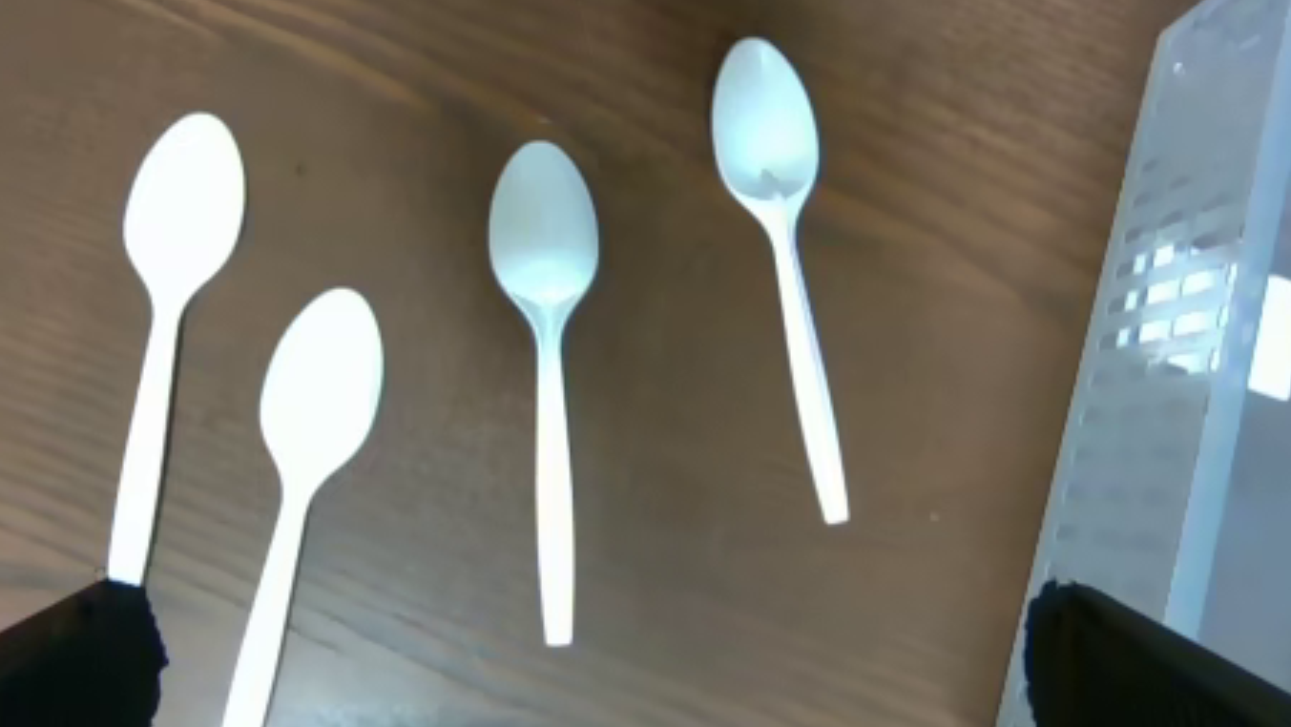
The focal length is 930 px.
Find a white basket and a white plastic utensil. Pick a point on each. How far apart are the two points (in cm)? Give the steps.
White basket: pixel (1272, 505), depth ≈ 33.0 cm
White plastic utensil: pixel (539, 227), depth ≈ 31.7 cm
Difference in the image plane ≈ 28.0 cm
Depth difference = 33.0 - 31.7 = 1.3 cm
Distance = √(difference in the image plane² + depth difference²) = √(28.0² + 1.3²) = 28.0 cm
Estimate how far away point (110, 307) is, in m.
0.305
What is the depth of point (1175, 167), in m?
0.315
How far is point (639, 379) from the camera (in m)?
0.318
